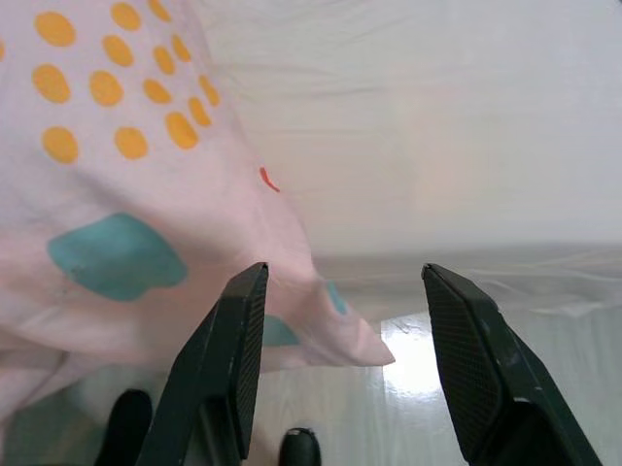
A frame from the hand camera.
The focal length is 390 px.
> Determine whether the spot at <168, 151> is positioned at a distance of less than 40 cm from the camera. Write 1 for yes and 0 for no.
1
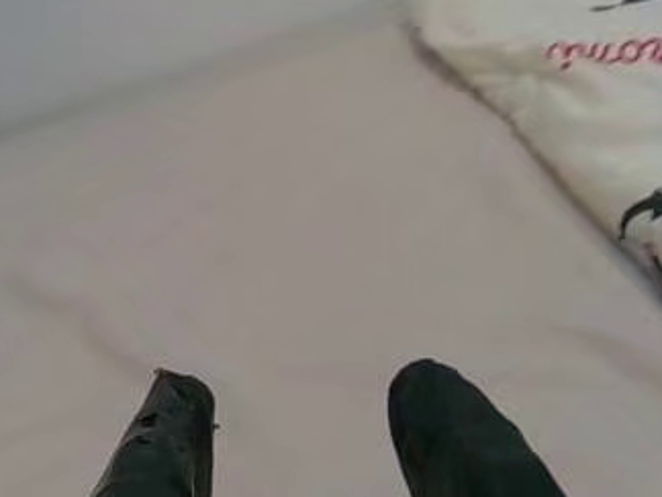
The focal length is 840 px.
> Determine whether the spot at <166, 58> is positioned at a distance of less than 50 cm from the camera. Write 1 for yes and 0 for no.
0
